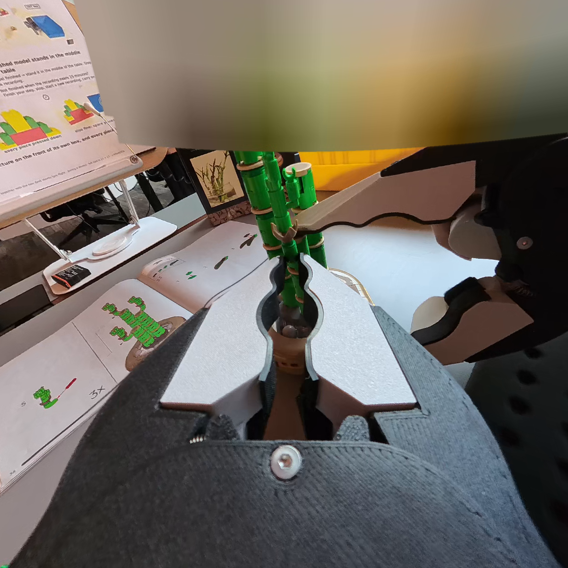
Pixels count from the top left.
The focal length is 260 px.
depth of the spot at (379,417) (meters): 0.061
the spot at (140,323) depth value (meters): 0.316
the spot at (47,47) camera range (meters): 0.365
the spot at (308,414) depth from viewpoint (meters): 0.193
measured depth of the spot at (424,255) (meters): 0.297
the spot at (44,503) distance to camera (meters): 0.197
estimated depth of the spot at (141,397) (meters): 0.068
